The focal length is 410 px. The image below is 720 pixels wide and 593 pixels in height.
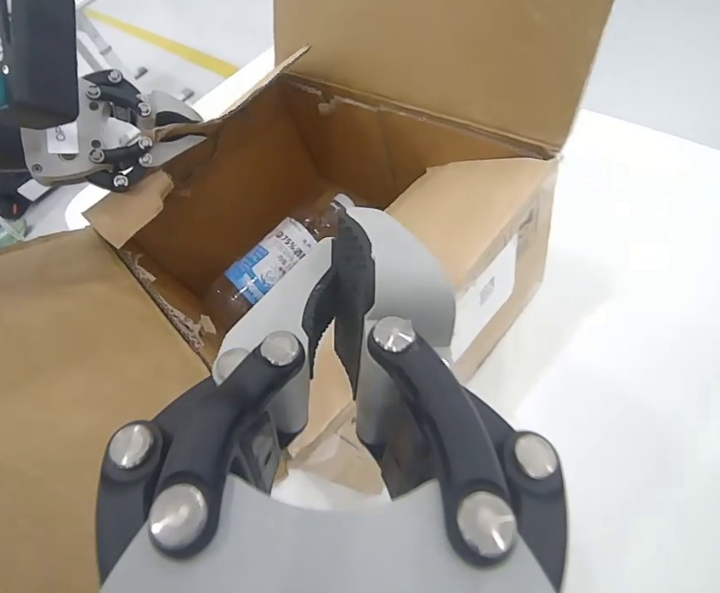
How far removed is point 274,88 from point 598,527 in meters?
0.43

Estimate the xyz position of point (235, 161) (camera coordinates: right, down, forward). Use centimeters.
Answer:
(-12.4, -12.8, 37.7)

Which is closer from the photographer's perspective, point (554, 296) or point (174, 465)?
point (174, 465)

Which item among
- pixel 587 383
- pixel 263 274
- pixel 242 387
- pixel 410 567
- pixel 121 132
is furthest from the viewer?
pixel 263 274

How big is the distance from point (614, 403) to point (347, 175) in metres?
0.30

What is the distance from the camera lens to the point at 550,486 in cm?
6.9

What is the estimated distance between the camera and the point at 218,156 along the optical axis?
363 mm

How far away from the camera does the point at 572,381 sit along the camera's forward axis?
0.34 meters

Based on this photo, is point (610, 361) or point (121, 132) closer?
point (121, 132)

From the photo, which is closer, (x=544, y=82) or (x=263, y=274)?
(x=544, y=82)

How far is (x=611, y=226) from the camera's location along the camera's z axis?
384 mm

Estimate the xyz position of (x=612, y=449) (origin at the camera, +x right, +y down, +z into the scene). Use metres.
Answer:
(0.181, 0.111, 0.309)

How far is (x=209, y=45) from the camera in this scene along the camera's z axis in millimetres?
2272

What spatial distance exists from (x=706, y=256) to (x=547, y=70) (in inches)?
10.28

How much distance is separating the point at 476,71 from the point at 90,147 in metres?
0.25

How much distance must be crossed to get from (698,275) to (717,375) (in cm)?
8.5

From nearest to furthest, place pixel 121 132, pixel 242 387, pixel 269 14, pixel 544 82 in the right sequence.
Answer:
1. pixel 242 387
2. pixel 544 82
3. pixel 121 132
4. pixel 269 14

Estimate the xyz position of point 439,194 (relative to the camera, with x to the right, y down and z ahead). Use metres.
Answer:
(0.049, -0.065, 0.259)

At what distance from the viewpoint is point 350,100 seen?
1.021ft

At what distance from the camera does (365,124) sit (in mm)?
319

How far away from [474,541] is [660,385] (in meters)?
0.33

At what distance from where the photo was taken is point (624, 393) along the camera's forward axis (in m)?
0.32

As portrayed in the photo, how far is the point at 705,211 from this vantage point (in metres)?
0.36
